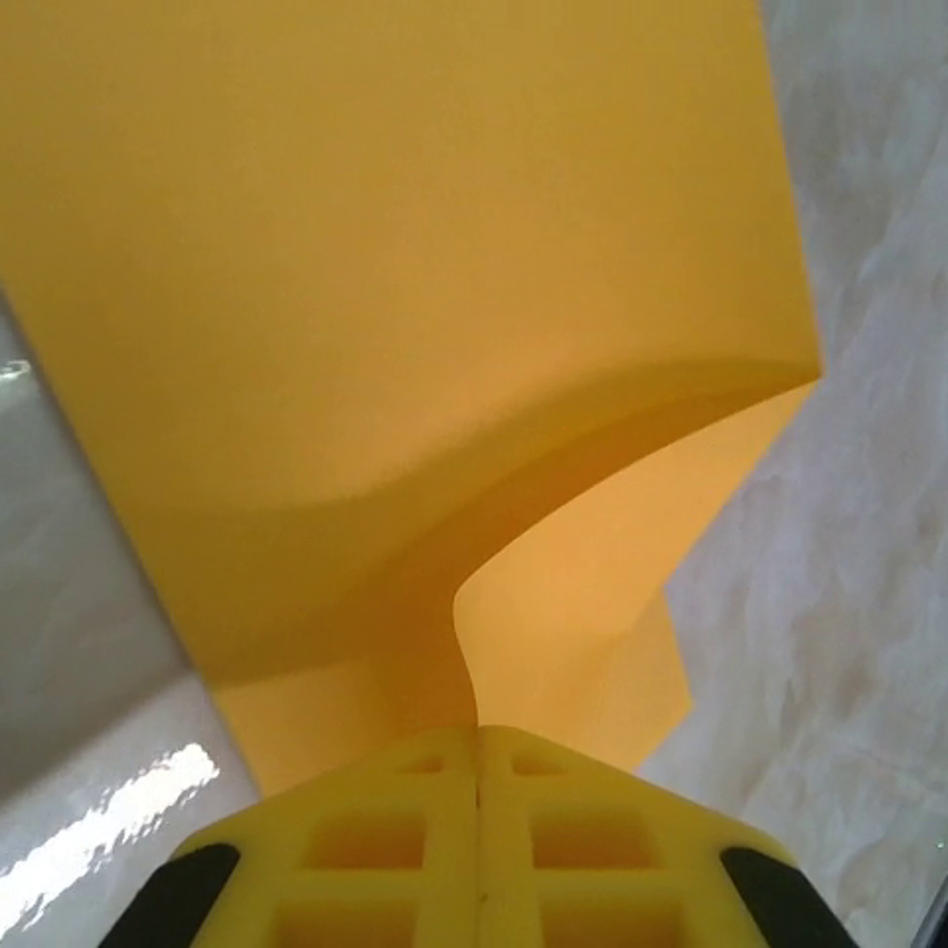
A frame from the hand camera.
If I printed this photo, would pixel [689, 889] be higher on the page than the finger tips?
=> No.
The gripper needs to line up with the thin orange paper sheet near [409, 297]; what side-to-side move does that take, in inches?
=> The side offset from the fingertips to the thin orange paper sheet near [409, 297] works out to 0.4in to the left.
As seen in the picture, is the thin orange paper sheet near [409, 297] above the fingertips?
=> Yes.
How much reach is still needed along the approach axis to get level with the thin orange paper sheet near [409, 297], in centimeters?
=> In the pointing direction, the distance still to close between the jaws and the thin orange paper sheet near [409, 297] is 5.0cm.
